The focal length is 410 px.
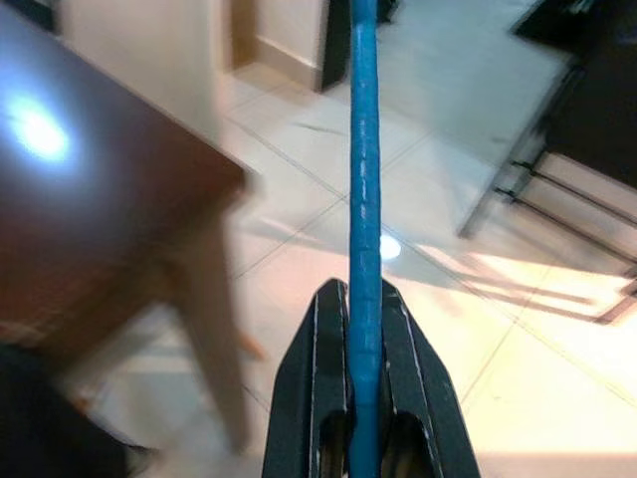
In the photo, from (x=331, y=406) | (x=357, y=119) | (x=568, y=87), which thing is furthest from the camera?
(x=568, y=87)

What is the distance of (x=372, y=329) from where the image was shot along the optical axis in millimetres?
80

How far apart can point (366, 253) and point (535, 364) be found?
100.1cm

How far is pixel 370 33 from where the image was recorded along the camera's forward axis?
112mm

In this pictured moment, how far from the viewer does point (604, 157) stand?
83.4cm

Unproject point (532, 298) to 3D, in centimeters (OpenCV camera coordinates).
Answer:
(53.2, 14.8, 101.9)

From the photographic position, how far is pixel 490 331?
3.161ft

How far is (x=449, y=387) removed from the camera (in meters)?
0.074

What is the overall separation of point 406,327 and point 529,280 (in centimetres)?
110.2

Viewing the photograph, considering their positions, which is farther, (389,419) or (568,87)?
(568,87)

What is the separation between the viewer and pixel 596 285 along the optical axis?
1061mm

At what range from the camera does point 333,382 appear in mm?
72

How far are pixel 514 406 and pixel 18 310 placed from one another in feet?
3.022

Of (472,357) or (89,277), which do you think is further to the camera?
(472,357)

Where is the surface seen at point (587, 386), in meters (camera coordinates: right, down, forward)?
(0.589, 0.325, 0.897)

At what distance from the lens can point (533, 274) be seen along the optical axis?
3.497 ft

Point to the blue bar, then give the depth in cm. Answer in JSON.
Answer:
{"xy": [362, 148], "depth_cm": 10.2}
